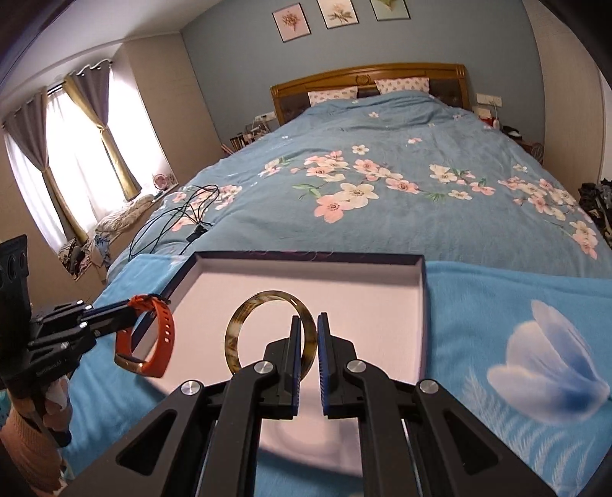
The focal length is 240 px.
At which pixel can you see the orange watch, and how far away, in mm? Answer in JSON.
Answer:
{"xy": [151, 337], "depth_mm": 242}

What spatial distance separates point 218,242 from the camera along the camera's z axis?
0.508 meters

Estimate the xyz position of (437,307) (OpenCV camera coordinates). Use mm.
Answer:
(118, 39, 187)

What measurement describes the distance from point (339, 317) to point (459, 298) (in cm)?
11.7

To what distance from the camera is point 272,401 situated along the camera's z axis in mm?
65

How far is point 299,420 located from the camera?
151 mm

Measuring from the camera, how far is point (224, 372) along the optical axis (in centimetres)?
19.6

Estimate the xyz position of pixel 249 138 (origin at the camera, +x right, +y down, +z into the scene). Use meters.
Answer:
(-0.600, -1.323, 2.168)

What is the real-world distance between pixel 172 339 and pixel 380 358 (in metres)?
0.157

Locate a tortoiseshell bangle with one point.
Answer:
(245, 333)

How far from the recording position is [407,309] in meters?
0.198

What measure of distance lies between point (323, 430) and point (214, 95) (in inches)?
120.43

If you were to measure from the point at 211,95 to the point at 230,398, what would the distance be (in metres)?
3.078

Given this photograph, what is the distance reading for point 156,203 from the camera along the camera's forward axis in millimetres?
1929

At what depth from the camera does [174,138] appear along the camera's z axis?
1950mm

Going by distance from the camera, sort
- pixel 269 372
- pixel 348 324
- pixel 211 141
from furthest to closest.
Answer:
pixel 211 141
pixel 348 324
pixel 269 372

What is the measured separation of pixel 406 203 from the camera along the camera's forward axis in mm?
444

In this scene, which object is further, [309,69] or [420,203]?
[309,69]

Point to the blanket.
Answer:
(516,325)

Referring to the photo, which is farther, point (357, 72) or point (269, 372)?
point (357, 72)
